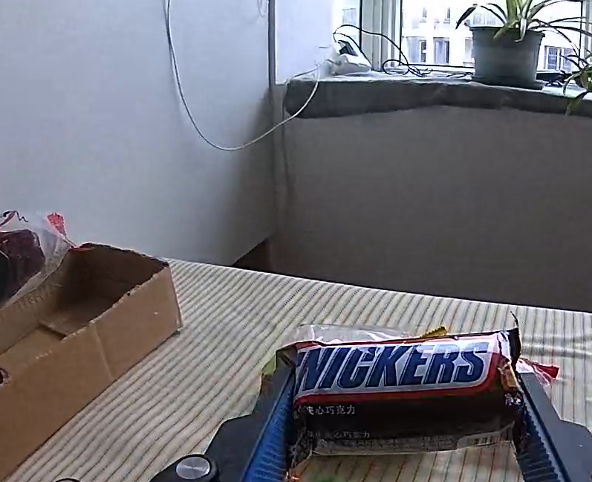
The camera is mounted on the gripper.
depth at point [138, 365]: 37 cm
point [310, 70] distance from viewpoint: 102 cm
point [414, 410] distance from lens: 10 cm
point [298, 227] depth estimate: 98 cm
